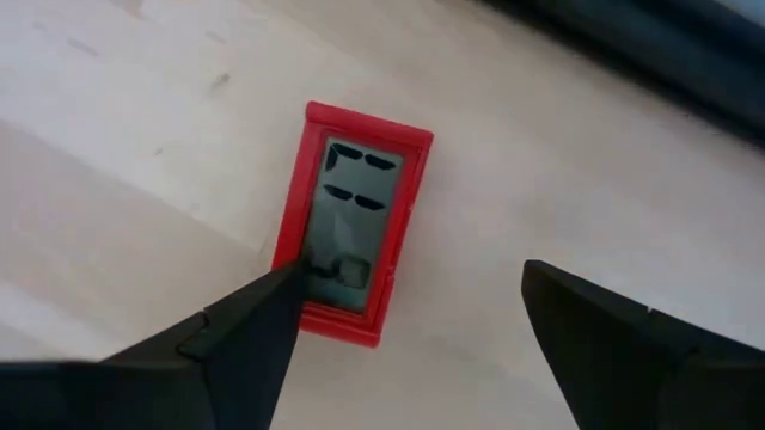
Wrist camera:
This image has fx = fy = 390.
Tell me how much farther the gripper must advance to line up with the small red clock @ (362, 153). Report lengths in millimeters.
About 6 mm.
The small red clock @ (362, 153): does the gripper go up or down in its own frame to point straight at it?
Up.
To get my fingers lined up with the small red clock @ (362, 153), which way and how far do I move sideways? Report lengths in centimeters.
1.5 cm to the left.
